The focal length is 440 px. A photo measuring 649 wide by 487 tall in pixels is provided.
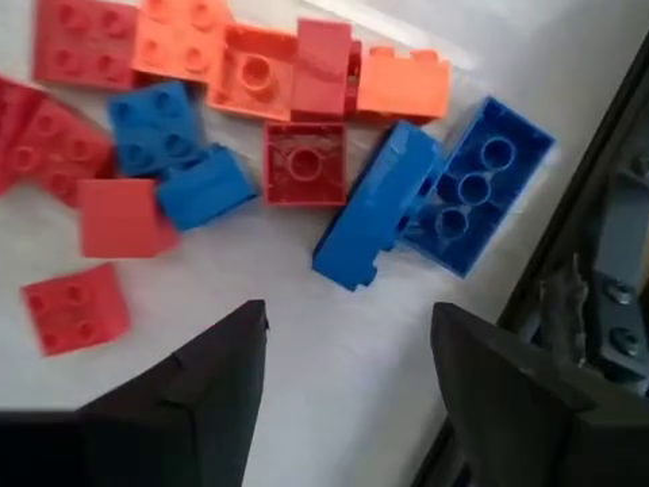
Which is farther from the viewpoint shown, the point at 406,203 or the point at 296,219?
the point at 296,219

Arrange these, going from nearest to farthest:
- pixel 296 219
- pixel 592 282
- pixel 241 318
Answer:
pixel 241 318 < pixel 592 282 < pixel 296 219

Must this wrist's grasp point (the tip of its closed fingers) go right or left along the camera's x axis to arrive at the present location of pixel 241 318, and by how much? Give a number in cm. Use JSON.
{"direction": "left", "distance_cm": 2.4}

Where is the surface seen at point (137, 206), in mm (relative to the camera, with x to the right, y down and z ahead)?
(-71, -14, 163)

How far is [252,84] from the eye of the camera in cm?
16.9

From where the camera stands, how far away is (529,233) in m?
0.20

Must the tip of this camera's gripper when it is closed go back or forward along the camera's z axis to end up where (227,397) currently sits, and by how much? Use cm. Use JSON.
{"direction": "back", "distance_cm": 4.1}

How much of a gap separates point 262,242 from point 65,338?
0.304 ft

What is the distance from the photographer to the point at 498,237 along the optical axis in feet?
0.64

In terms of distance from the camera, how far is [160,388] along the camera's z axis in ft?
0.20

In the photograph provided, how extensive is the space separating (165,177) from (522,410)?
0.465ft

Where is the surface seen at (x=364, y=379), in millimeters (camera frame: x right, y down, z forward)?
(18, 63, 205)

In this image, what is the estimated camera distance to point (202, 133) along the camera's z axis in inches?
6.88

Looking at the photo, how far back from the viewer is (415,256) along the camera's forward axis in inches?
7.73

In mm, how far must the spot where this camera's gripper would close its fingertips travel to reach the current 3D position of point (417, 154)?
77

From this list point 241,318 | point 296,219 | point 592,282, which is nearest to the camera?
point 241,318

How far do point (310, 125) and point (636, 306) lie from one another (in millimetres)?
133

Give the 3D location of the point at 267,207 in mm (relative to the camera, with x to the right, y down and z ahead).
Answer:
(-26, -16, 194)

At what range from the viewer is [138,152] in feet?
0.55

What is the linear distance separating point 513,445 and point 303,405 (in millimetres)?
144

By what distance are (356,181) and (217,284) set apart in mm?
79

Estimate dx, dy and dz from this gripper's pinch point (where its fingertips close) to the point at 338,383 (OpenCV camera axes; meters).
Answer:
(-0.001, 0.047, 0.096)

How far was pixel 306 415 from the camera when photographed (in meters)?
0.21

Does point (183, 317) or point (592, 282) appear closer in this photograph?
point (592, 282)

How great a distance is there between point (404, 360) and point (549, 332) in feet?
0.21

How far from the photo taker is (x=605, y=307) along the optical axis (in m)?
0.15
